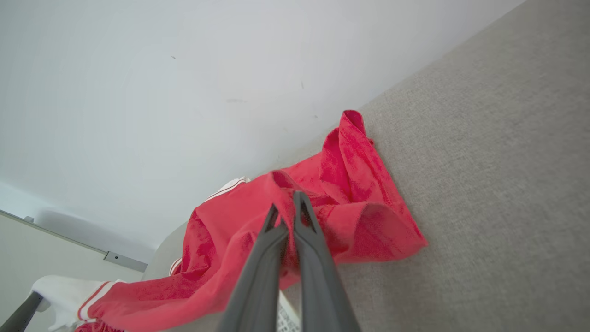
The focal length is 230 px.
1. Check whether the distance from the camera to the spot at [215, 155] exceeds 70in. Write 1 for yes and 0 for no.
0
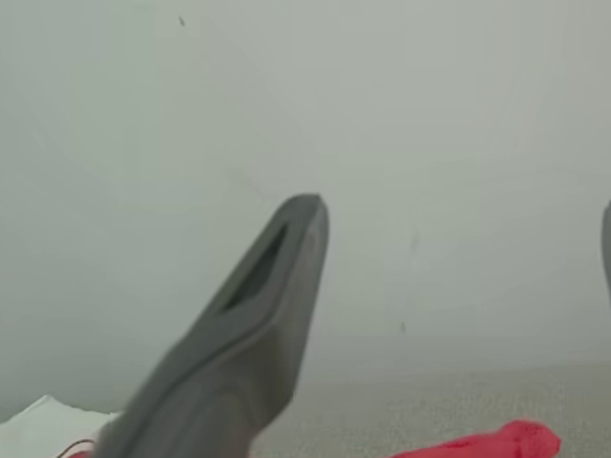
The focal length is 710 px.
2. Check whether the distance from the camera to the spot at [530, 400] exceeds 7in. Write 1 for yes and 0 for no.
1
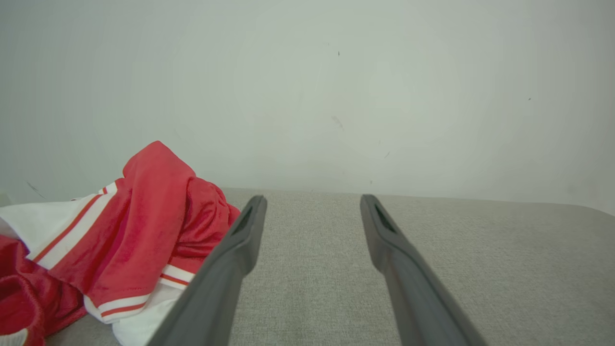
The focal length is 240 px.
3. Check whether the distance from the camera to the spot at [537, 60] exceeds 60in. Write 1 for yes and 0 for no.
0
